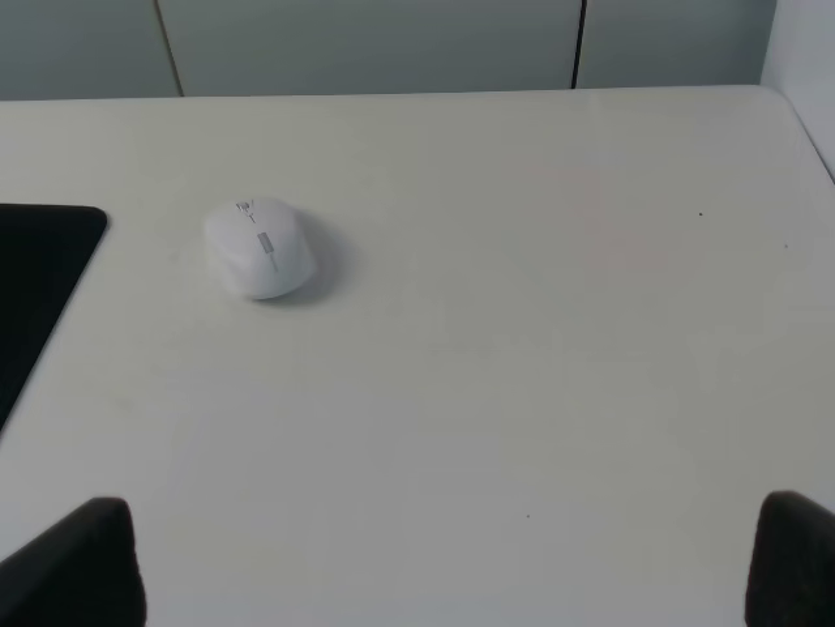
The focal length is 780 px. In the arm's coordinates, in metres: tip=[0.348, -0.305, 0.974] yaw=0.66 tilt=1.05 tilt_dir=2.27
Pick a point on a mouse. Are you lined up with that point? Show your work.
Mouse: at (258, 247)
Where the gripper would land if it went straight down: below the image
Gap right in the image ≈ -0.111 m
Gap up in the image ≈ 0.274 m
Image right, in the arm's axes = (cos(yaw), sin(yaw)) = (cos(0.66), sin(0.66)) = (0.790, 0.613)
Image up, in the arm's axes = (-sin(yaw), cos(yaw)) = (-0.613, 0.790)
Move = gap right * image right + gap up * image up = -0.111 * (0.790, 0.613) + 0.274 * (-0.613, 0.790) = (-0.256, 0.148) m
New position = tip + move = (0.348, -0.305) + (-0.256, 0.148) = (0.092, -0.157) m
Distance to move = sqrt((-0.256)^2 + 0.148^2) = 0.296 m
Lined up (within 0.02 m)? 0.296 >= 0.02, so no
